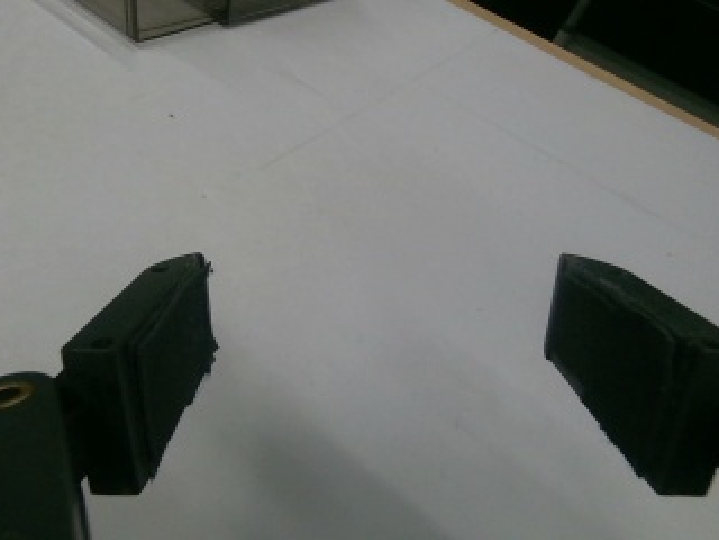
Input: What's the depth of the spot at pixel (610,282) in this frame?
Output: Roughly 9 centimeters.
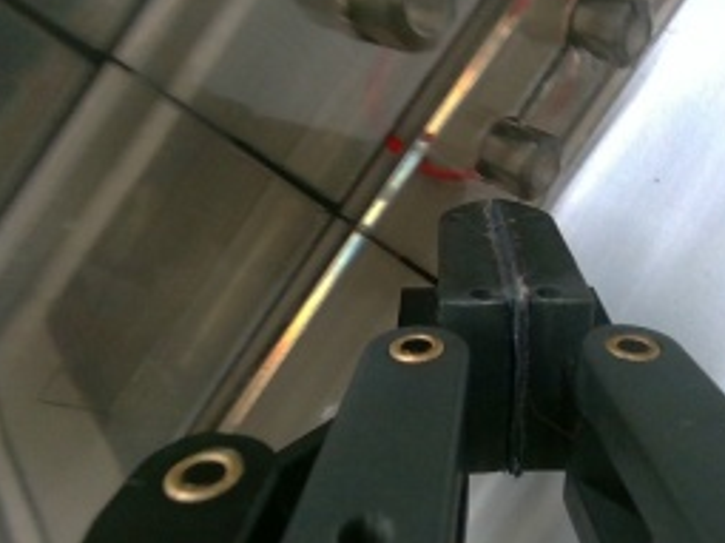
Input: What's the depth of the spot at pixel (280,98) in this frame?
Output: Roughly 8 centimeters.
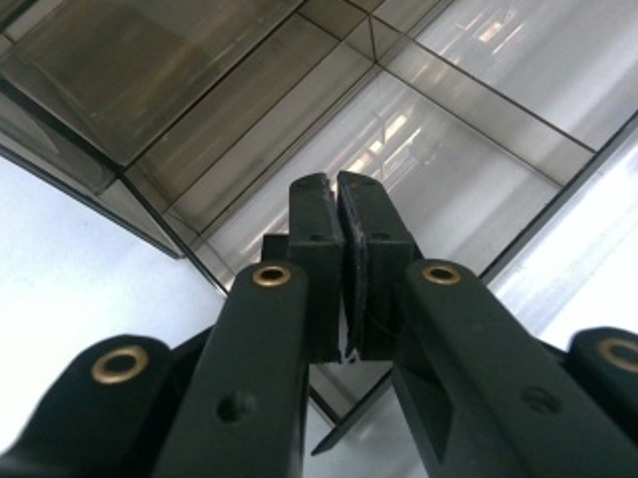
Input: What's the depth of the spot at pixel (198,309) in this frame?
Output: Roughly 12 centimeters.
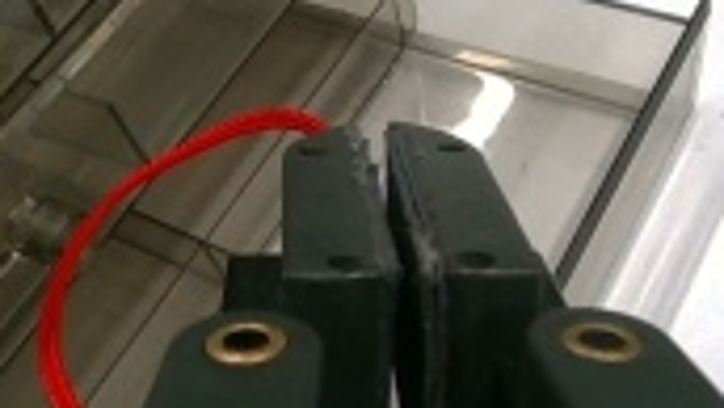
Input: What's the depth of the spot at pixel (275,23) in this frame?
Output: Roughly 18 centimeters.
